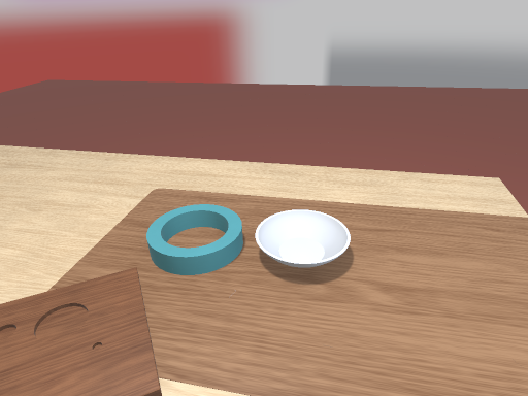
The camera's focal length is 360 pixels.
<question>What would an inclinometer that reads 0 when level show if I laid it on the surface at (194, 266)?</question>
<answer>around 90 deg</answer>
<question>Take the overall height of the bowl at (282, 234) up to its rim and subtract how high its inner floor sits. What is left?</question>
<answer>around 2.3 cm</answer>
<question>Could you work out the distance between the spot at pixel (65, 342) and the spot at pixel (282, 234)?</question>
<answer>around 23.4 cm</answer>
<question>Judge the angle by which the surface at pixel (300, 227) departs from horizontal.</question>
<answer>around 41 deg</answer>
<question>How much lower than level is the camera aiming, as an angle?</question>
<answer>around 29 deg</answer>
